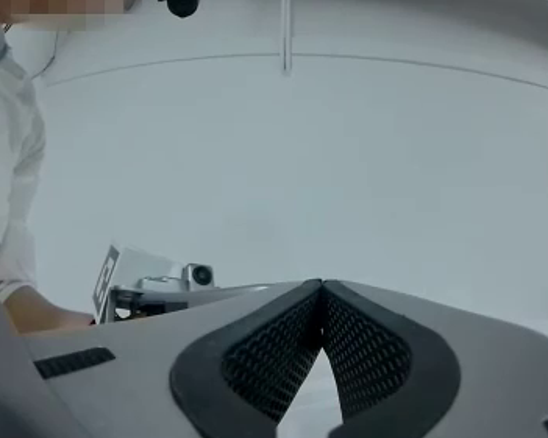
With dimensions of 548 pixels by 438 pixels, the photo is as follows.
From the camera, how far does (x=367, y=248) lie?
2.539 feet

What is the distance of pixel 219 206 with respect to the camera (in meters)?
0.870

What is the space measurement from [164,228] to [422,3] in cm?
196.8

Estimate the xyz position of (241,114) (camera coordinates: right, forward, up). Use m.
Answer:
(-0.147, 0.916, 0.422)

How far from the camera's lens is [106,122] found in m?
1.022

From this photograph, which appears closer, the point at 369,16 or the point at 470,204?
the point at 470,204

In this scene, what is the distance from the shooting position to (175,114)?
0.961 m

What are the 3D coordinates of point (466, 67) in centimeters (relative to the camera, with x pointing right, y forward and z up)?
(102.4, 82.8, 78.4)

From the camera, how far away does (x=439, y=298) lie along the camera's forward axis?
0.715 meters

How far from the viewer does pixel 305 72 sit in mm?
914

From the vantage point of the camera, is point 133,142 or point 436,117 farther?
point 133,142

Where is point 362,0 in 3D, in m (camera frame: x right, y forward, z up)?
(0.494, 0.971, 1.314)

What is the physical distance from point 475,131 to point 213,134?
3.853ft

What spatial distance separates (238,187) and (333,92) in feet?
1.853

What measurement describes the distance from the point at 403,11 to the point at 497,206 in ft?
4.176

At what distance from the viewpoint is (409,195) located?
2.554ft

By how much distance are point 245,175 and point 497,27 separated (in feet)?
6.704

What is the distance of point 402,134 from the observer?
816 millimetres

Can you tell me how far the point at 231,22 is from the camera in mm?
1016

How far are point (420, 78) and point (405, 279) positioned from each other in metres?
0.924
